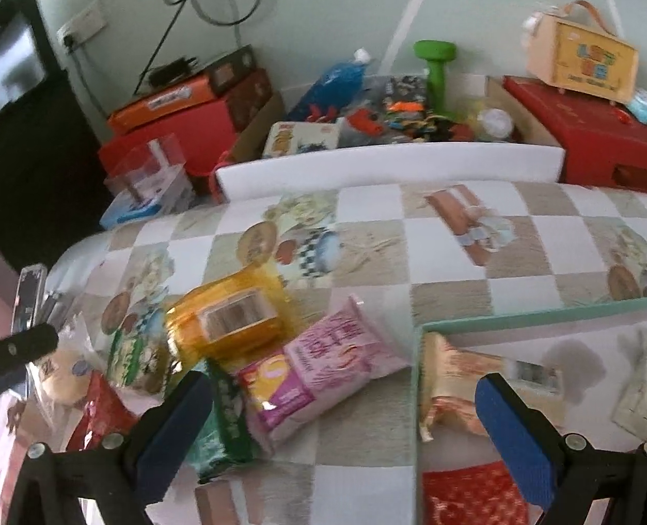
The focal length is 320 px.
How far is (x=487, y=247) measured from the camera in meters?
0.236

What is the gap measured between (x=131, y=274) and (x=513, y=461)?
1.198 ft

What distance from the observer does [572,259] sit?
0.688 feet

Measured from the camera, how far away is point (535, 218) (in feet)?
0.795

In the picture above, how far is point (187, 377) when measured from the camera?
3.80 inches

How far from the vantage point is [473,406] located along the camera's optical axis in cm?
12.7

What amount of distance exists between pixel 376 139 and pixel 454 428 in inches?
15.10

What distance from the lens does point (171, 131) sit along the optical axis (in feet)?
1.430

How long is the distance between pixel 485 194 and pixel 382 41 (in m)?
0.388

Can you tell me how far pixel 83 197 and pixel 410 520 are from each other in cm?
65.2

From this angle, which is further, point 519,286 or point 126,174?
point 126,174

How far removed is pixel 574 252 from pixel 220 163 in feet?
1.260

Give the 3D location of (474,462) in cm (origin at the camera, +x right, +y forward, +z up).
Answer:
(8.4, 13.8, -11.2)

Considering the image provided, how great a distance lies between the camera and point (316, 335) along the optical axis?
182 mm

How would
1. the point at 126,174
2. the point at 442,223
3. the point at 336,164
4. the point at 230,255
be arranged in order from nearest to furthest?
1. the point at 442,223
2. the point at 230,255
3. the point at 336,164
4. the point at 126,174

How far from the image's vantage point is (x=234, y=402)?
6.84 inches

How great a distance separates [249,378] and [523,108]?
1.543 ft

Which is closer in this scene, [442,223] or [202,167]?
[442,223]

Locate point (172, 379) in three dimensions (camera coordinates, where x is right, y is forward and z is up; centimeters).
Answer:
(-11.3, 20.4, -8.4)

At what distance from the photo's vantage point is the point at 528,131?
1.136 feet

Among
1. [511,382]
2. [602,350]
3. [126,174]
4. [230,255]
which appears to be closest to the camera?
[511,382]

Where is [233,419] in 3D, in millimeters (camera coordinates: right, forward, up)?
(-53, 162, -89)

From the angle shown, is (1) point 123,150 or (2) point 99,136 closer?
(1) point 123,150
